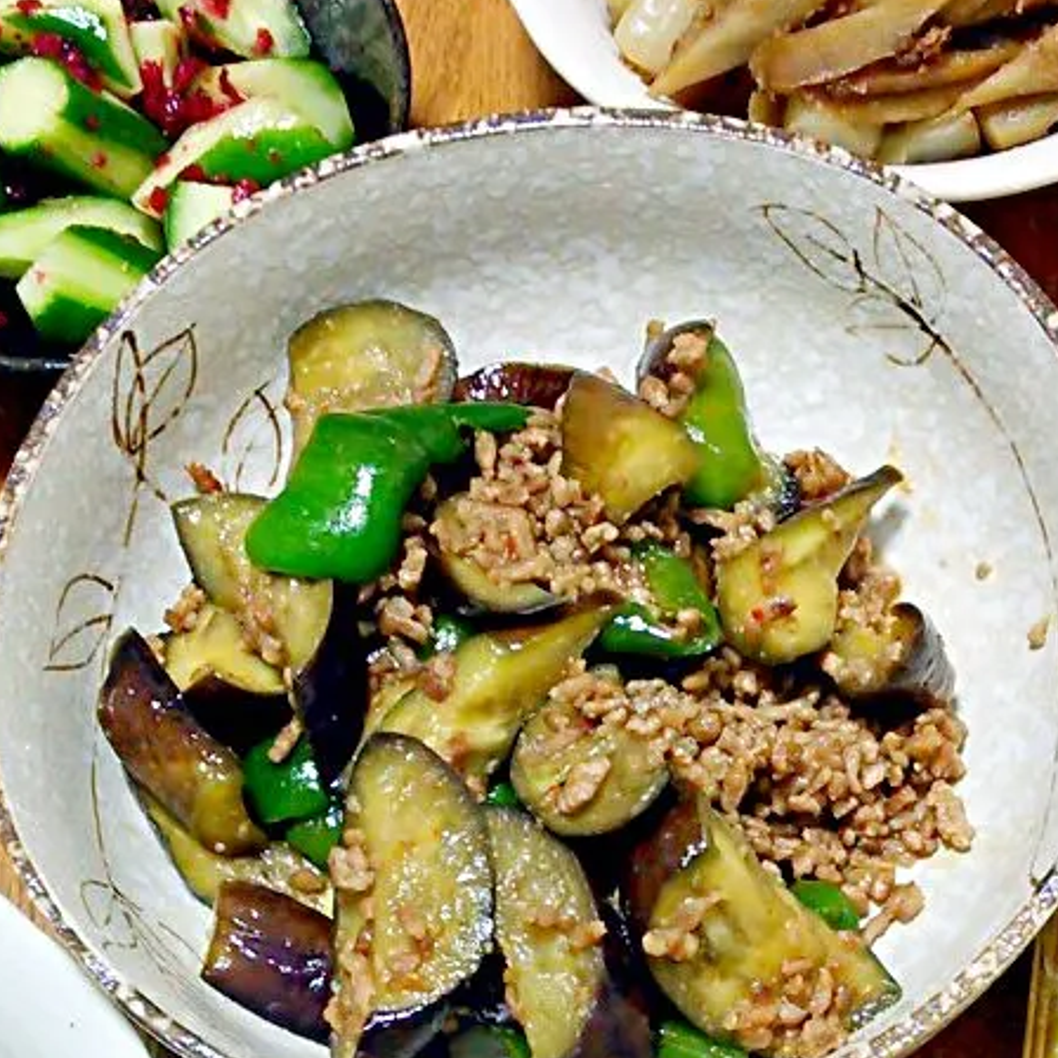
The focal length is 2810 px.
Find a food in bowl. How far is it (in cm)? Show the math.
Position in the image: (541, 719)
Edges: (190, 565), (917, 886)
Apparent size = √((917 - 190)² + (886 - 565)²) = 795 px
Real size ≈ 15.6 cm
Distance = focal length · real size / apparent size = 2810 · 15.6 / 795 = 55.1 cm
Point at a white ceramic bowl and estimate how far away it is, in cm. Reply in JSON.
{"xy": [589, 294], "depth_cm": 60.7}
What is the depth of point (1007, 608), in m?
0.583
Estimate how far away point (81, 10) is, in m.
0.619
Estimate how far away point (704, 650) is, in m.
0.551
